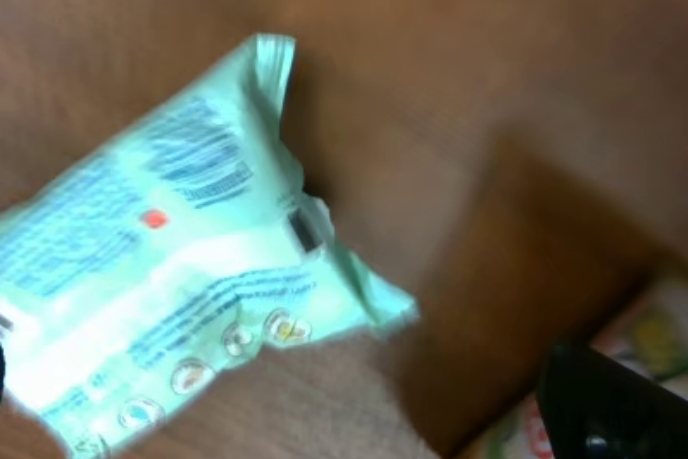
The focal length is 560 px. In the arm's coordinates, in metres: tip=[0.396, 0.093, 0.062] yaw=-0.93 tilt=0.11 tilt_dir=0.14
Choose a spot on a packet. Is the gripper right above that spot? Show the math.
Packet: at (668, 339)
Spot straight below the gripper: (258, 195)
Error right in the image ≈ 0.103 m
Error up in the image ≈ -0.026 m
Image right, in the arm's axes = (cos(yaw), sin(yaw)) = (cos(-0.93), sin(-0.93)) = (0.598, -0.802)
Image up, in the arm's axes = (-sin(yaw), cos(yaw)) = (0.802, 0.598)
Move = error right × image right + error up × image up = 0.103 × (0.598, -0.802) + (-0.026) × (0.802, 0.598) = (0.041, -0.098) m
Target = tip + move = (0.396, 0.093) + (0.041, -0.098) = (0.437, -0.005) m
Length of the move = √(0.041² + (-0.098)²) = 0.106 m
Lined up (within 0.02 m)? 0.106 ≥ 0.02, so no
